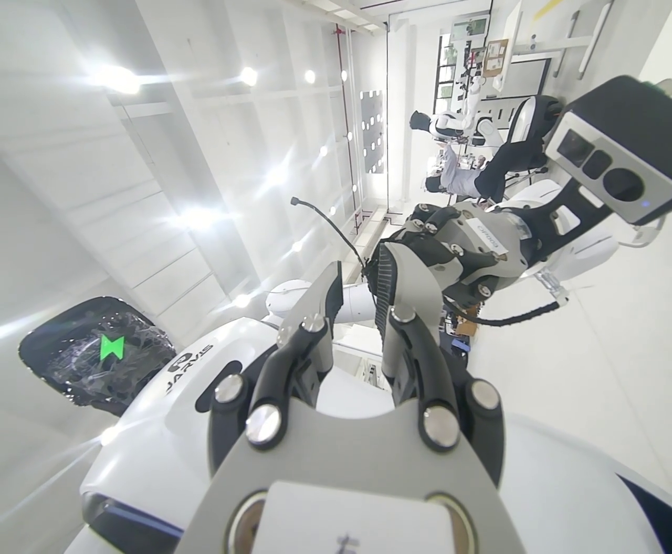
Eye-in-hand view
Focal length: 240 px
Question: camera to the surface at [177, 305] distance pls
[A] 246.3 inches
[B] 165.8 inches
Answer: B

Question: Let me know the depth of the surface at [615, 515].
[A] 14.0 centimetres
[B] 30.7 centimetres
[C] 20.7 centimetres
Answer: C

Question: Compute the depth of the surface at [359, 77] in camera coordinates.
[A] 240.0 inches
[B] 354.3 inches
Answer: A

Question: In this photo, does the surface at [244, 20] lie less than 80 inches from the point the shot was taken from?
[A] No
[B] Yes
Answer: A

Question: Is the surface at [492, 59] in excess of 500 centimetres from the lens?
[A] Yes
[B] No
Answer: B

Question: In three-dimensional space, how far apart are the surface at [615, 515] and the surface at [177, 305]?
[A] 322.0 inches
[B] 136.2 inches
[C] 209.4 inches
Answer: C

